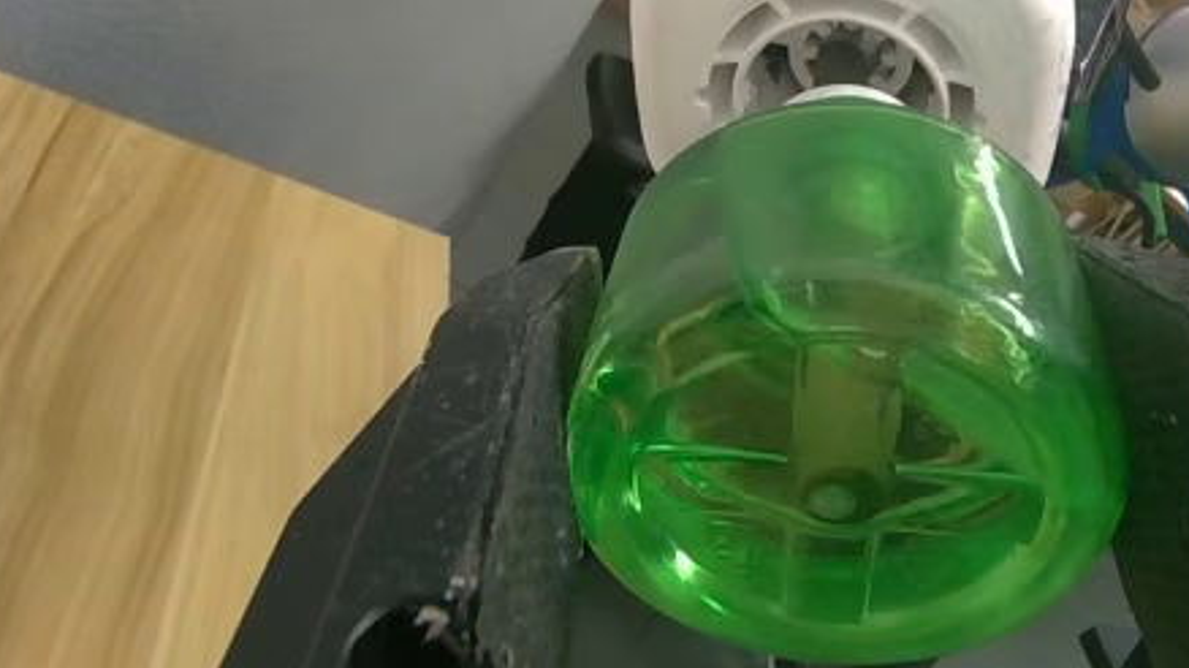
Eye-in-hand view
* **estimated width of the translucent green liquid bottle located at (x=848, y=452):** 40 millimetres
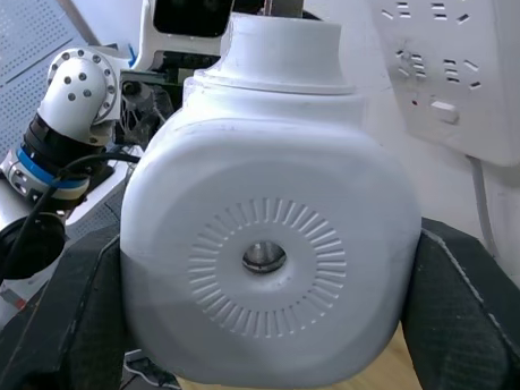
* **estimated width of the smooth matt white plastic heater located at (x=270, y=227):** 55 millimetres
